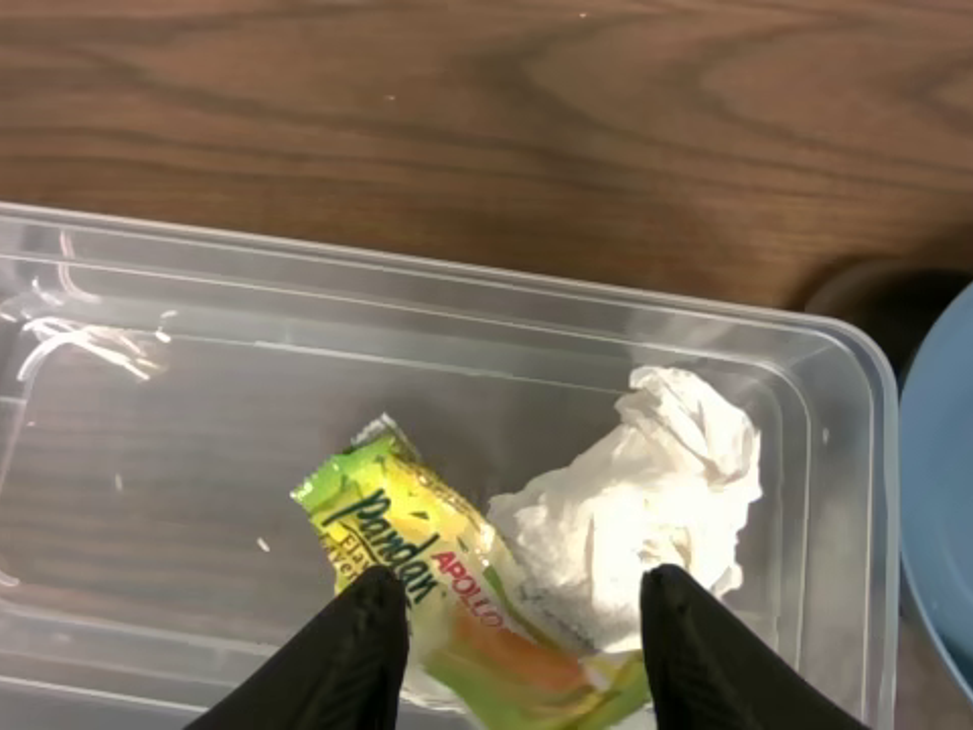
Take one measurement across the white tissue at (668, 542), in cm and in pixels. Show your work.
True span ≈ 6.6 cm
Endpoints: (586, 453), (715, 594)
Apparent span = √((715 − 586)² + (594 − 453)²) = 191 px
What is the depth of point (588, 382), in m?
0.269
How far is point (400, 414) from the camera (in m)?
0.268
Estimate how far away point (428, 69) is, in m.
0.311
